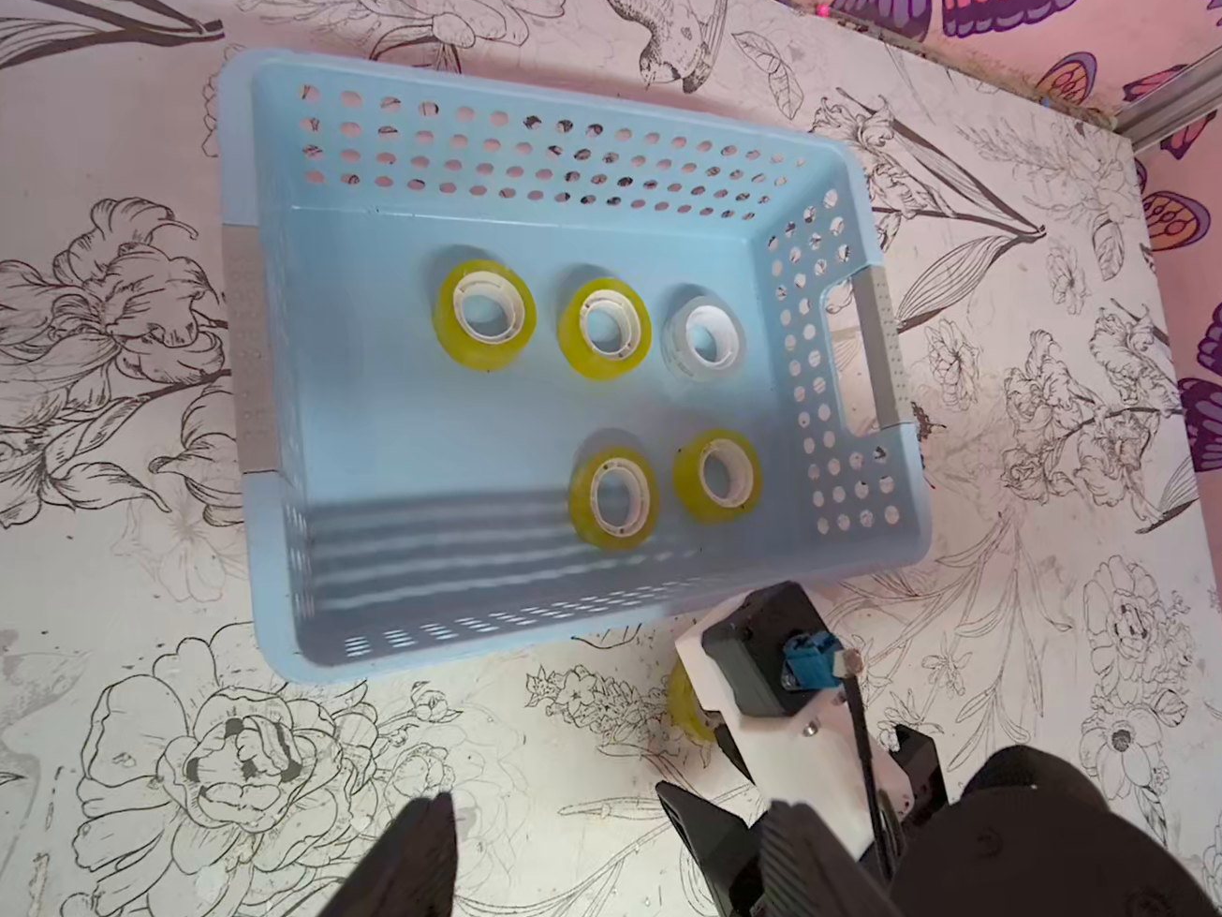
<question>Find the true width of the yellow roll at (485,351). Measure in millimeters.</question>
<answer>47 millimeters.</answer>
